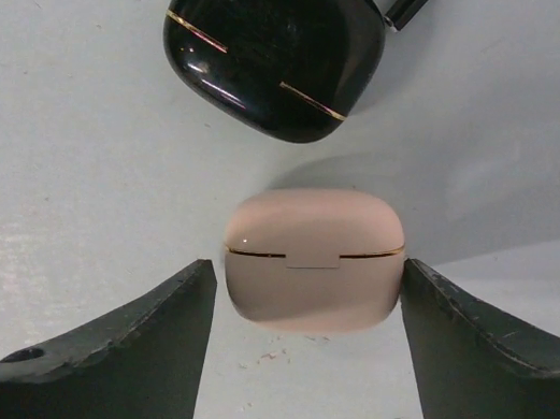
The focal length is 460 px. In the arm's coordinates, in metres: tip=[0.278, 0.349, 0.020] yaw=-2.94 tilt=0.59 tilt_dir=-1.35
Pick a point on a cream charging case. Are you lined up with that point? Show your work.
Cream charging case: pixel (315, 241)
Where the gripper would land: (306, 269)
Gap right in the image ≈ 0.002 m
Gap up in the image ≈ 0.016 m
Image right, in the arm's axes = (cos(yaw), sin(yaw)) = (cos(-2.94), sin(-2.94)) = (-0.980, -0.200)
Image up, in the arm's axes = (-sin(yaw), cos(yaw)) = (0.200, -0.980)
Move = gap right × image right + gap up × image up = 0.002 × (-0.980, -0.200) + 0.016 × (0.200, -0.980) = (0.001, -0.016) m
Target = tip + move = (0.278, 0.349) + (0.001, -0.016) = (0.279, 0.333) m
Distance to move = √(0.001² + (-0.016)²) = 0.016 m
Lined up (within 0.02 m)? 0.016 < 0.02, so yes
